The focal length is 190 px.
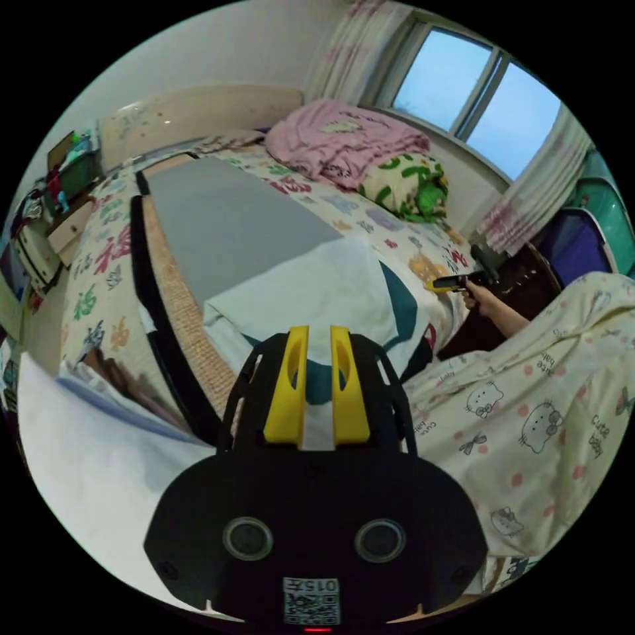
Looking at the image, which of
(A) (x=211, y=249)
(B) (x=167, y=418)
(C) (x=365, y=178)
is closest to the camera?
(B) (x=167, y=418)

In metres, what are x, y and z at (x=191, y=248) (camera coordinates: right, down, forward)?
(-0.440, -0.256, 0.517)

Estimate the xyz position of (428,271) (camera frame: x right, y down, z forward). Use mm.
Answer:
(531, -253, 801)

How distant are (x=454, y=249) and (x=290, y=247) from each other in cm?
121.3

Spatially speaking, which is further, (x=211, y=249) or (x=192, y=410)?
(x=211, y=249)

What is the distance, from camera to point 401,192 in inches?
35.81

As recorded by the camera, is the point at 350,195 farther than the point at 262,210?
Yes

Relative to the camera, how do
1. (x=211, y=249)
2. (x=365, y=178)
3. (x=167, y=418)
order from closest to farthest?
1. (x=167, y=418)
2. (x=211, y=249)
3. (x=365, y=178)

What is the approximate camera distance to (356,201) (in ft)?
3.22

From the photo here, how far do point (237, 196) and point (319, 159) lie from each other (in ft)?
2.02

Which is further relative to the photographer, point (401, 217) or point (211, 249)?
point (401, 217)

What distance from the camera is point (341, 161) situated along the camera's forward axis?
946 millimetres

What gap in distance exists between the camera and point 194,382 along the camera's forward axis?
1.157ft

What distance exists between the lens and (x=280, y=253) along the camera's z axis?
586 millimetres

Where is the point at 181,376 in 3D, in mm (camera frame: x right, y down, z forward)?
(-319, 121, 349)

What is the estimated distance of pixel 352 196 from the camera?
3.329ft

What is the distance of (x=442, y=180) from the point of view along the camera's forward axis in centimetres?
109.8

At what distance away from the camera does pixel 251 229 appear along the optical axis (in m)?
0.62

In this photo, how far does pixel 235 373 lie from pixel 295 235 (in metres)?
0.53

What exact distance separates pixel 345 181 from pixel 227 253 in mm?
960

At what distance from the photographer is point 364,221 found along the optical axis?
33.90 inches

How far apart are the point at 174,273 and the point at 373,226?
0.90 meters

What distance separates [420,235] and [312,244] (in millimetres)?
799
